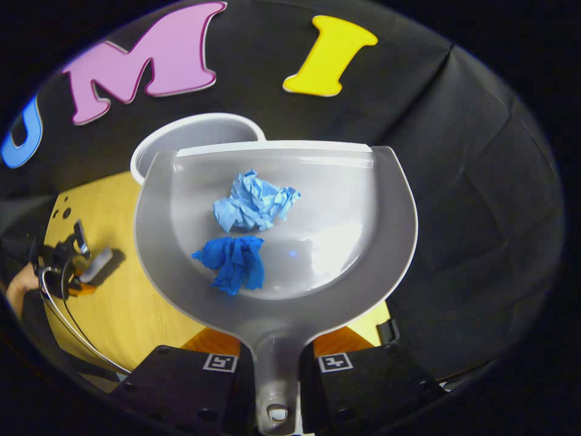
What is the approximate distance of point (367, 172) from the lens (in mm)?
149

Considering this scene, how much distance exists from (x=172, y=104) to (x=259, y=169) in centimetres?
41.7

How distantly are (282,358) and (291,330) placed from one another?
23 millimetres

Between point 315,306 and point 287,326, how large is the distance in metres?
0.025

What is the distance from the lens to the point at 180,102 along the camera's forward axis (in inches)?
13.03

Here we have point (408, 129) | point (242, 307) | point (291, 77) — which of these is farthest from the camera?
point (408, 129)

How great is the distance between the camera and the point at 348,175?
0.481ft

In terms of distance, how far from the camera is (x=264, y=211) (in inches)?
5.29

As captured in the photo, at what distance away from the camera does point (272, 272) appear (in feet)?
0.437

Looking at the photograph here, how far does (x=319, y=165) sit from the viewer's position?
0.472 feet

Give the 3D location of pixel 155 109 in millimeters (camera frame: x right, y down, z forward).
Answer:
(-320, -308, 316)

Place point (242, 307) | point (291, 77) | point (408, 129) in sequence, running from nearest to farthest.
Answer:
point (242, 307) < point (291, 77) < point (408, 129)

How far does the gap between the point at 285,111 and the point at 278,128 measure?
71 mm

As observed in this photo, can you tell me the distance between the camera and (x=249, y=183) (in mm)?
131

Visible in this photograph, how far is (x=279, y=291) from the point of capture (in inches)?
5.17

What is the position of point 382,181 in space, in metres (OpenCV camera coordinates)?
(0.078, -0.035, 0.148)

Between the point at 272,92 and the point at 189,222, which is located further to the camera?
the point at 272,92

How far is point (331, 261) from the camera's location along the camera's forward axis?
13.9cm

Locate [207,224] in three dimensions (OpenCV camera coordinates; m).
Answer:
(-0.062, 0.006, 0.136)

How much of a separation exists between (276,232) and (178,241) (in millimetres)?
78

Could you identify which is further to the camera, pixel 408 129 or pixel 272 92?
pixel 408 129

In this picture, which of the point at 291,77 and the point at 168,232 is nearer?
the point at 168,232

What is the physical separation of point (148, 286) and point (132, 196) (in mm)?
295
